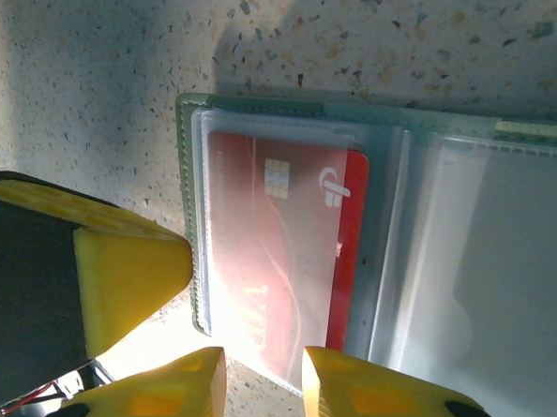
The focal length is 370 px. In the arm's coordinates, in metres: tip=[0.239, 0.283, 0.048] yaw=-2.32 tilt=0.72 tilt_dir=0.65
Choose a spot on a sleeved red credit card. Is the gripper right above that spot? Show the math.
Sleeved red credit card: at (285, 201)
Going straight down, the gripper lands at: (321, 318)
Error right in the image ~ -0.013 m
Error up in the image ~ 0.036 m
Image right, in the arm's axes = (cos(yaw), sin(yaw)) = (cos(-2.32), sin(-2.32)) = (-0.681, -0.732)
Image up, in the arm's axes = (-sin(yaw), cos(yaw)) = (0.732, -0.681)
Move = error right * image right + error up * image up = -0.013 * (-0.681, -0.732) + 0.036 * (0.732, -0.681) = (0.035, -0.015) m
New position = tip + move = (0.239, 0.283) + (0.035, -0.015) = (0.274, 0.268) m
Distance to move = sqrt(0.035**2 + (-0.015)**2) = 0.038 m
Lined up (within 0.02 m)? 0.038 >= 0.02, so no
